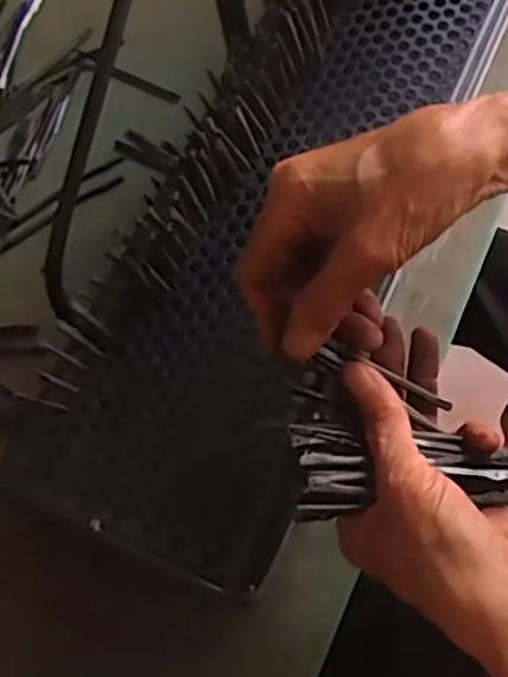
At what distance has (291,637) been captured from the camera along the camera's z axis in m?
0.428

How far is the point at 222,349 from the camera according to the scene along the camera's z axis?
1.318 ft

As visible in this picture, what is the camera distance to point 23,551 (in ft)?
1.483

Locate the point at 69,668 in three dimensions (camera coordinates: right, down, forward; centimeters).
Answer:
(-9.9, 18.0, 43.4)

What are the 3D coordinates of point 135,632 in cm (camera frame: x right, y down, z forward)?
(-6.4, 16.3, 43.6)

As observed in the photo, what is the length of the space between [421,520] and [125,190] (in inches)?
13.58

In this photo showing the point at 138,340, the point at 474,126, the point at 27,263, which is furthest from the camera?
the point at 27,263

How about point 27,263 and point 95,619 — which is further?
point 27,263

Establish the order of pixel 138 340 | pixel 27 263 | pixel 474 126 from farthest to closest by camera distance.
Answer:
pixel 27 263 > pixel 138 340 > pixel 474 126

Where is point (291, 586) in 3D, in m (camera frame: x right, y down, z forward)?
(0.023, 0.142, 0.435)

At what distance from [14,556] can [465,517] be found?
279 millimetres

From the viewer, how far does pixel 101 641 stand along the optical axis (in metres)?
0.437

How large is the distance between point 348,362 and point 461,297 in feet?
0.566

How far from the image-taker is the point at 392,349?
1.153ft

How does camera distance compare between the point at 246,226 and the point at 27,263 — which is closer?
the point at 246,226

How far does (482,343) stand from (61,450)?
392 millimetres

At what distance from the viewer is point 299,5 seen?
0.433 meters

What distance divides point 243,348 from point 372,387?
0.094 m

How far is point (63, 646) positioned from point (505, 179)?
0.346 metres

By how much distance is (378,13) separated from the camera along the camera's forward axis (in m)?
0.467

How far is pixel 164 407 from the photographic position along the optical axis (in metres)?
0.398

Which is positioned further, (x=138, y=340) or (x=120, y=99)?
(x=120, y=99)

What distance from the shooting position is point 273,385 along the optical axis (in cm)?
38.8
